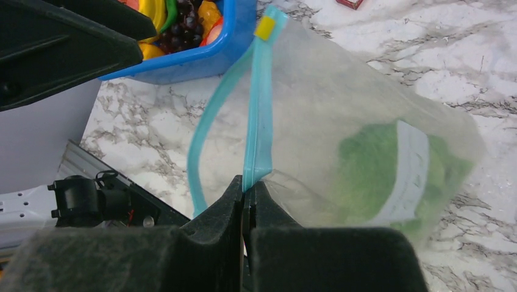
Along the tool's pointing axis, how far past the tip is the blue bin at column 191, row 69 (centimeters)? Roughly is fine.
31
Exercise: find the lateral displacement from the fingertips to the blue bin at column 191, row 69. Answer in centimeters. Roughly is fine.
left 11
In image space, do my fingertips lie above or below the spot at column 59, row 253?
above
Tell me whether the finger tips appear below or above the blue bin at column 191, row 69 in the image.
below
